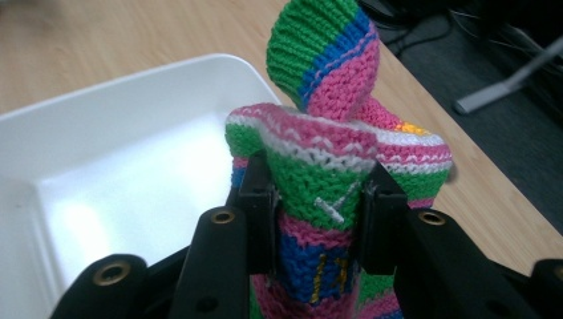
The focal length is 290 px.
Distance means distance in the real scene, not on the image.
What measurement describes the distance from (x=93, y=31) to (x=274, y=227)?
49.4 centimetres

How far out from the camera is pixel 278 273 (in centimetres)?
8.4

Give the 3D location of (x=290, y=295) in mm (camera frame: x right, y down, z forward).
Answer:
(3, 39, 82)

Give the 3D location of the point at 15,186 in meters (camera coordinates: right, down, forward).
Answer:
(-0.269, 0.028, 0.291)

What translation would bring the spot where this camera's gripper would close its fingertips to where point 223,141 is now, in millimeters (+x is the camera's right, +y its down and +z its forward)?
(-81, -29, 251)

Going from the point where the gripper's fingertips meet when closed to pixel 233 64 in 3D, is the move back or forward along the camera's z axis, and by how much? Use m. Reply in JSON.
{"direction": "forward", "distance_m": 0.222}

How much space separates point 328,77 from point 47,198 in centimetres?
34.2

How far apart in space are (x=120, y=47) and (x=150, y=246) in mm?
307

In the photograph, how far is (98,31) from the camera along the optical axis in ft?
1.418

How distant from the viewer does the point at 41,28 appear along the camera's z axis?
0.420 metres

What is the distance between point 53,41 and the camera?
16.26 inches

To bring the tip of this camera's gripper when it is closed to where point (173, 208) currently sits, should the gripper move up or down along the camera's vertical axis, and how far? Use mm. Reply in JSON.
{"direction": "down", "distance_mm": 47}

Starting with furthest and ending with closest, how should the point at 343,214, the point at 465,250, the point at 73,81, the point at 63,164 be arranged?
the point at 73,81 > the point at 63,164 > the point at 343,214 > the point at 465,250

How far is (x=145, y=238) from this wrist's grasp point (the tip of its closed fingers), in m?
0.252

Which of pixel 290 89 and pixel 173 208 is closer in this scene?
pixel 290 89

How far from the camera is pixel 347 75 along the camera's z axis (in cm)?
8.9

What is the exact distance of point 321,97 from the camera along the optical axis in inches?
3.52

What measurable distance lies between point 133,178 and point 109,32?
0.256m

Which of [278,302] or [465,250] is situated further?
[278,302]

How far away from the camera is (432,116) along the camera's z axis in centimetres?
45.6

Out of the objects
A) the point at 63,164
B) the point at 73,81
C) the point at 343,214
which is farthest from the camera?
the point at 73,81

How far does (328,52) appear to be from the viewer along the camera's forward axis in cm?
8.8

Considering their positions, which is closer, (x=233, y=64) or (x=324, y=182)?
(x=324, y=182)

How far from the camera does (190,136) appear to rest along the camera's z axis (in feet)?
1.181

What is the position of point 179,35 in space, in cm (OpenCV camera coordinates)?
(-15.9, -19.5, 45.1)

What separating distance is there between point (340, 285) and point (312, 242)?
0.056 feet

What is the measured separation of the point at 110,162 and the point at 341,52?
0.328m
